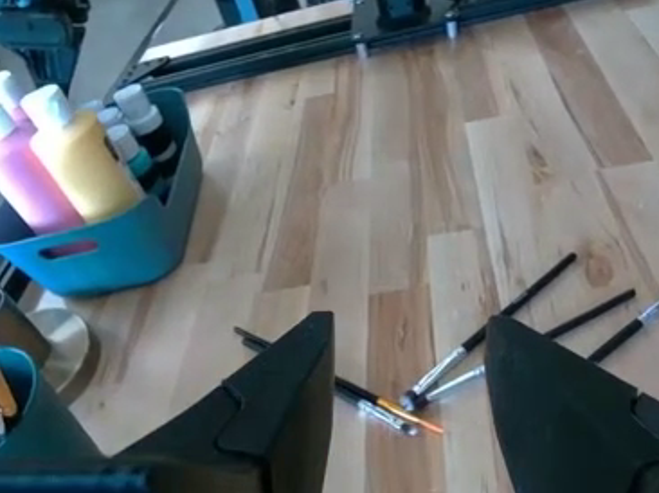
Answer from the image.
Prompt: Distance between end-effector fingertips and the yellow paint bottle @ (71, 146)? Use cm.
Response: That's about 37.3 cm.

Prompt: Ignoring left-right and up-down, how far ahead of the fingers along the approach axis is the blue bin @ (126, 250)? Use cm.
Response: Roughly 32.3 cm ahead of the tips.

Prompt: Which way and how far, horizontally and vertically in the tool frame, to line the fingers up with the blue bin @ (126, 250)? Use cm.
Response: Move 19.1 cm left and 9.9 cm down.

